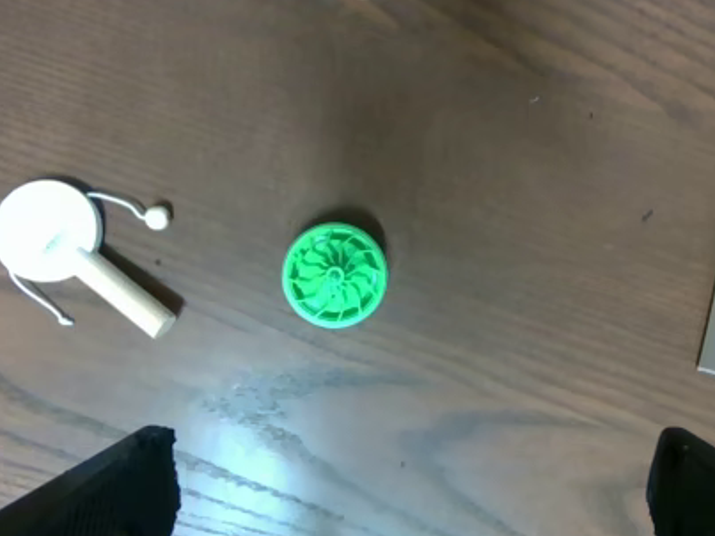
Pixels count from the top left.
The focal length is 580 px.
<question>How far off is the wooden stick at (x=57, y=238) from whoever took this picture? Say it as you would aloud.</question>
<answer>twenty-nine centimetres</answer>
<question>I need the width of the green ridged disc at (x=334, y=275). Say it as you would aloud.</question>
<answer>five centimetres</answer>
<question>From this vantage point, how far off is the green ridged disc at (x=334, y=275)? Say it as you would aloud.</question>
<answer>twenty-eight centimetres</answer>
